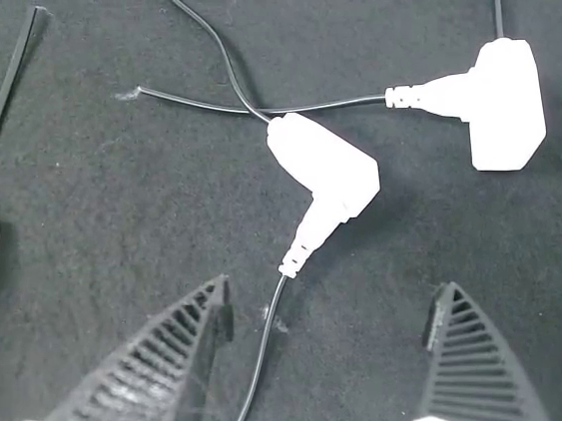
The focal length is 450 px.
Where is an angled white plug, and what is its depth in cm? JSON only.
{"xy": [494, 97], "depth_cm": 18.2}
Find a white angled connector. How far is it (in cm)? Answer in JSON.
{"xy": [341, 179], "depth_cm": 19.3}
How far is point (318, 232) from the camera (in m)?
0.197
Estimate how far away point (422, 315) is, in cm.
19.2
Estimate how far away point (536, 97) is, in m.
0.175
